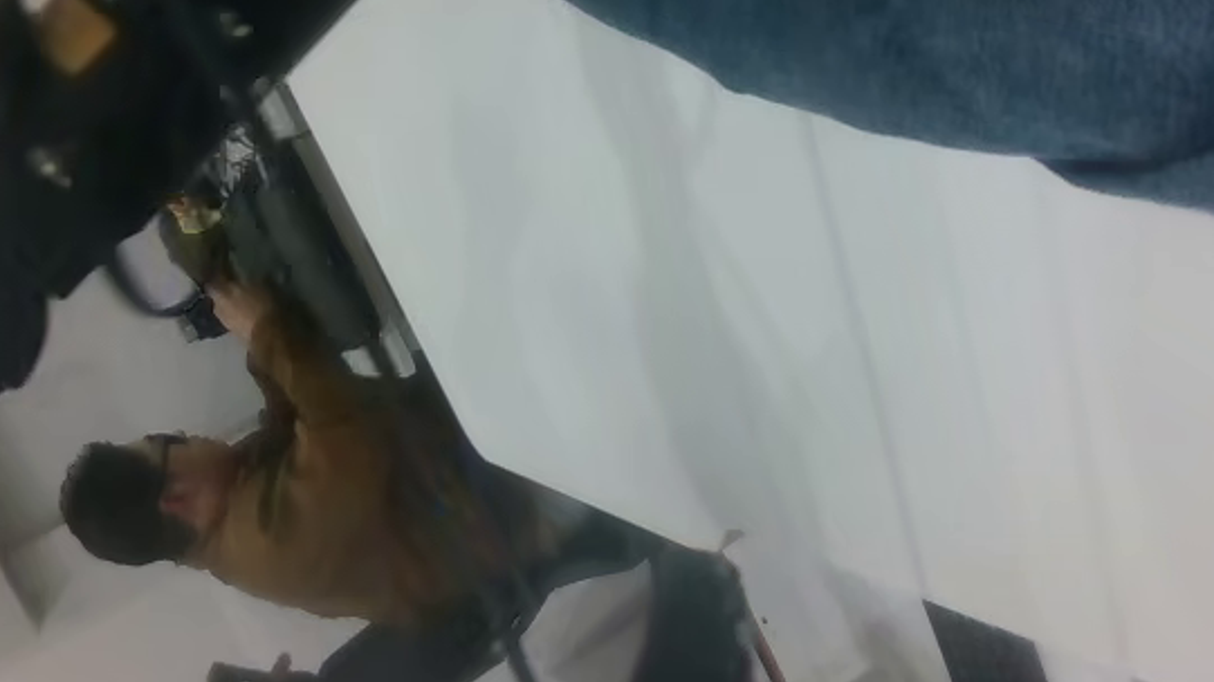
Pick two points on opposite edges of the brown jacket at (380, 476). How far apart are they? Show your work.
Physical span ≈ 42.2 cm
Endpoints: (307, 609), (423, 399)
Span in pixels = √((423 - 307)² + (609 - 399)²) = 240 px
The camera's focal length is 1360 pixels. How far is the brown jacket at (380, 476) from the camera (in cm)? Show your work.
Distance = focal length × physical span / span in pixels = 1360 × 42.2 / 240 = 239.1 cm
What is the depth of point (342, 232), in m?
1.82
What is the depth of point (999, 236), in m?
0.33
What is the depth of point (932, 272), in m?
0.36
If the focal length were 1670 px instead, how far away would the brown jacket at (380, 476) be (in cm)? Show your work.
Distance = focal length × physical span / span in pixels = 1670 × 42.2 / 240 = 293.6 cm
